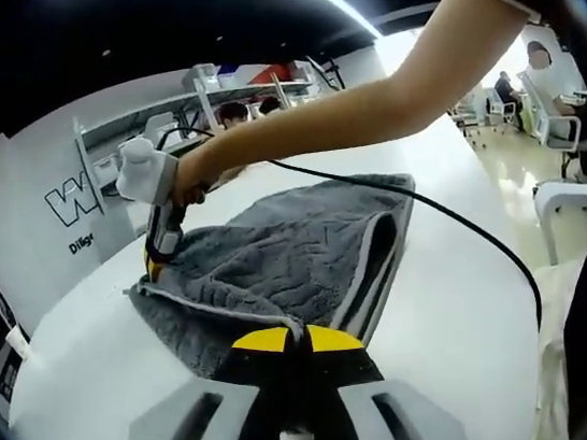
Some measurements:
> Can you tell me whether the grey towel at x=291, y=249 or the white table at x=453, y=313 is closer to the camera?
1) the white table
2) the grey towel
1
> Is the spot at pixel x=268, y=336 less than 0.21 m from the camera?
1) Yes
2) No
1
> Is the spot at pixel x=233, y=301 more remote from the camera than the spot at pixel x=111, y=138?
1) No
2) Yes
1
> what is distance between the grey towel at x=291, y=249 and the spot at pixel x=154, y=342
1) 0.170 m
2) 0.063 m
3) 0.104 m
4) 0.039 m
1
> The spot at pixel x=205, y=179 is how far from the camera?
1) 0.277 m
2) 0.460 m
1
> Please tell me the depth of the spot at pixel x=154, y=342 as seen from the camera.
1) 0.171 m
2) 0.089 m
1
